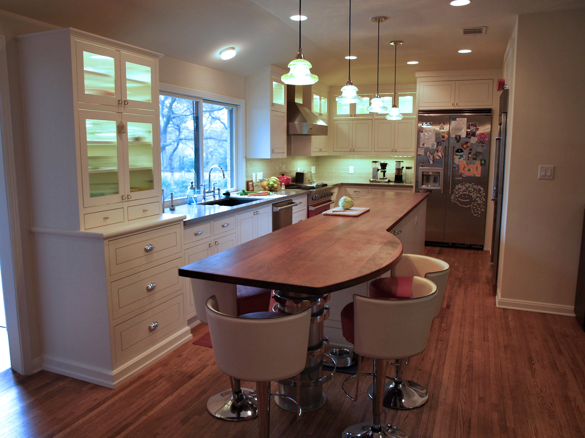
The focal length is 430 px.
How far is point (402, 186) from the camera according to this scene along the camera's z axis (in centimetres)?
690

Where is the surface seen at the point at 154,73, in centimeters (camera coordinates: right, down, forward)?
(-97, -102, 305)

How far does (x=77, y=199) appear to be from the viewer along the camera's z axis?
255cm

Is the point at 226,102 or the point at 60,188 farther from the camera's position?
the point at 226,102

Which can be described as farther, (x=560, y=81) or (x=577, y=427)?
(x=560, y=81)

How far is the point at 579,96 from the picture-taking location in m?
3.69

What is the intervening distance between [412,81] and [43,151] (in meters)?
5.70

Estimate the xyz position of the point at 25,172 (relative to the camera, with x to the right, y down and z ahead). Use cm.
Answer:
(-167, -29, 271)

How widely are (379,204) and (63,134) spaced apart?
289cm

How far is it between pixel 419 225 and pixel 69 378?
3921mm

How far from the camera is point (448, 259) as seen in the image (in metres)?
5.83

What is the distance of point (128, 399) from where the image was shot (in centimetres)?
255

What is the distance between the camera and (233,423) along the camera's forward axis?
2.33 metres

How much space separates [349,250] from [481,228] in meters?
4.60

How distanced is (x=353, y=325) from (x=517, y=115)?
285cm

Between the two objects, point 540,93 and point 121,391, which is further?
point 540,93

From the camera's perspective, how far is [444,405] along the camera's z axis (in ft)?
8.16

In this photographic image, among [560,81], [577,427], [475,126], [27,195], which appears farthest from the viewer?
[475,126]

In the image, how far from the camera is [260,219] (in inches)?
183

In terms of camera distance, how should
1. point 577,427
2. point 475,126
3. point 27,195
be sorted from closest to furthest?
point 577,427 → point 27,195 → point 475,126

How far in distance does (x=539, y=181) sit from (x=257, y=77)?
3306 mm

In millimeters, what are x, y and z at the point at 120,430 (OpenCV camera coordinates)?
(-900, 1102, 2266)

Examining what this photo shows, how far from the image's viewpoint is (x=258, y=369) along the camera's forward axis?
171 cm
